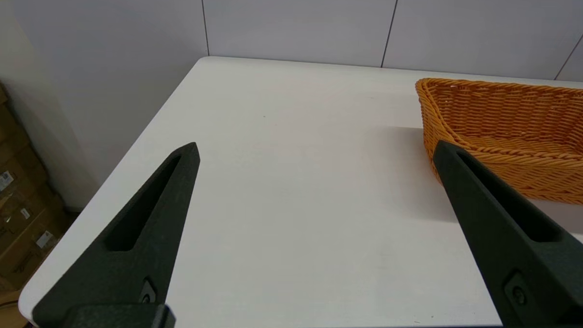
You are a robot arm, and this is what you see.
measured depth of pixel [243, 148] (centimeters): 45.1
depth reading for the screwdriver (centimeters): not in this picture
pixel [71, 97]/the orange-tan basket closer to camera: orange-tan basket
